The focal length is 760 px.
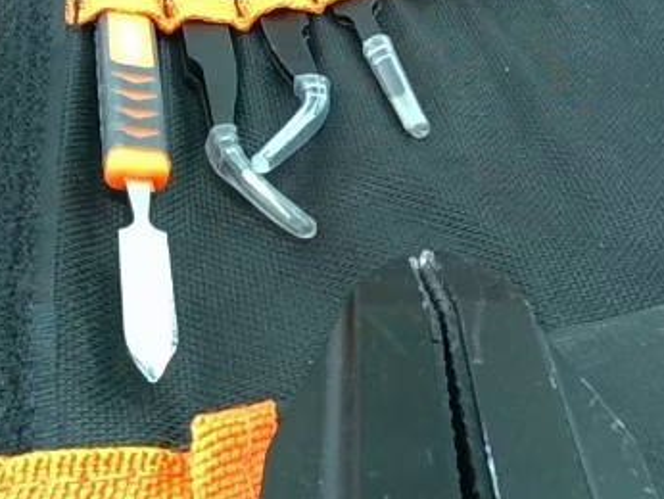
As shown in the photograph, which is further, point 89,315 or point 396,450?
point 89,315

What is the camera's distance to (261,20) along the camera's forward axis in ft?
0.46

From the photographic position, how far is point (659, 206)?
11.4 cm

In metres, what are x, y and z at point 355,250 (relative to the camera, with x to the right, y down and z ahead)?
(0.004, 0.000, 0.112)

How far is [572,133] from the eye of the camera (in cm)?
12.3

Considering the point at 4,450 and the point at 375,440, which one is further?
the point at 4,450

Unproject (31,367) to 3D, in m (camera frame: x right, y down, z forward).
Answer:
(-0.038, 0.015, 0.096)

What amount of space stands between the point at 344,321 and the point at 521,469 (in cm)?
2.6

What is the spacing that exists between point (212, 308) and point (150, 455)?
0.91 inches

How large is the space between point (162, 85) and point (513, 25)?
0.216ft

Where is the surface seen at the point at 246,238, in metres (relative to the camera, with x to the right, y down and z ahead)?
(-0.013, -0.002, 0.114)

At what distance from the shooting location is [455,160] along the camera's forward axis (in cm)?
12.0

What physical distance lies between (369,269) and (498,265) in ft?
0.06

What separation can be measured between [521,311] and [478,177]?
0.142 feet

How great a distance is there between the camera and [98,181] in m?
0.12

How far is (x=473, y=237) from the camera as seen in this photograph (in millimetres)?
113

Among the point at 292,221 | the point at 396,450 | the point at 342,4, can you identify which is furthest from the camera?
the point at 342,4

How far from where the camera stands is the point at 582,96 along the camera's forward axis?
128mm

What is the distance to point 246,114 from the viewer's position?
0.421ft

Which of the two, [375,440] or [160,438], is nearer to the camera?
[375,440]

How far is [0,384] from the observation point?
9.5 centimetres

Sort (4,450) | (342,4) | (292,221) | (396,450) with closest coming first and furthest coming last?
(396,450) < (4,450) < (292,221) < (342,4)

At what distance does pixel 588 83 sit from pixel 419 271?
6.0 cm
